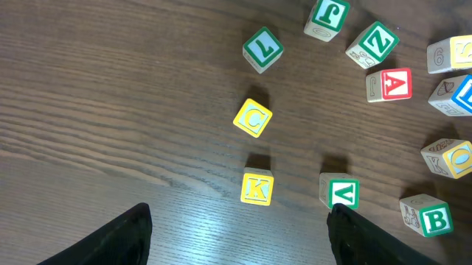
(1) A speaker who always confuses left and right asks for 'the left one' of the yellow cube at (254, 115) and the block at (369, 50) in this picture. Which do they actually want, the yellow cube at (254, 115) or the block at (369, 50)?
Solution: the block
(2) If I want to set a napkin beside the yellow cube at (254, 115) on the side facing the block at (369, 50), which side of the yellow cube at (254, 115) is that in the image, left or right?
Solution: right
